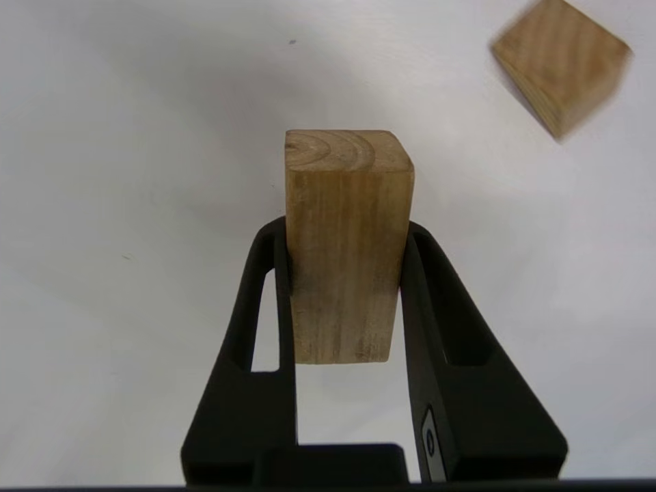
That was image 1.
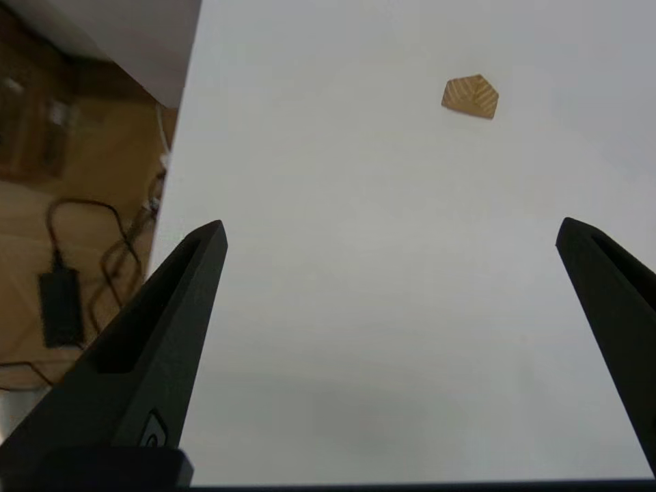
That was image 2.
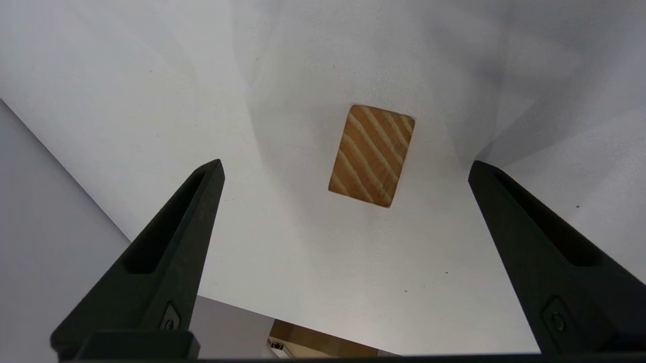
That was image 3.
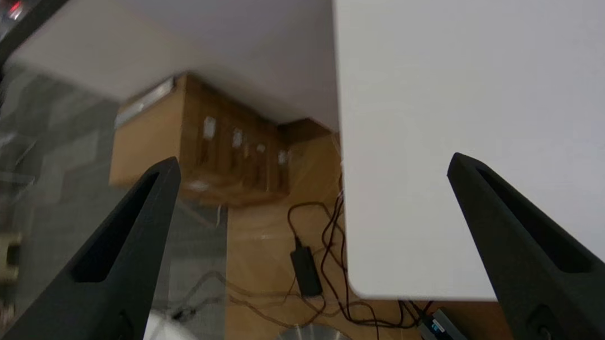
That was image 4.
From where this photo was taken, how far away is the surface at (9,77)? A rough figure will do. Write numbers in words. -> four hundred two centimetres
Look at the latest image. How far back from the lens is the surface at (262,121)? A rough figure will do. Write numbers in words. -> one hundred fifty centimetres
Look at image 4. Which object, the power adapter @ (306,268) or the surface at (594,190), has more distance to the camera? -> the power adapter @ (306,268)
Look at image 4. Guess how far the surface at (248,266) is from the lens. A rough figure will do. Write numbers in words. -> one hundred sixty-one centimetres
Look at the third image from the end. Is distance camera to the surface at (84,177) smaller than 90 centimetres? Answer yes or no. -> no
